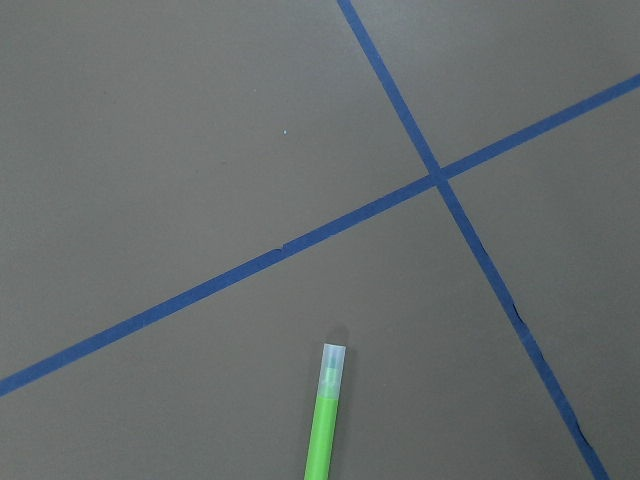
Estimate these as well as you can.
Q: How far into the scene is pixel [524, 138], counting from the camera?
A: about 0.375 metres
Q: What's the z-distance of pixel [180, 187] from the camera?
A: about 0.345 metres
Q: Estimate the camera's range to pixel [166, 334].
A: about 0.328 metres
Q: How far is pixel [274, 129] from where the picture was taken?
A: about 0.358 metres
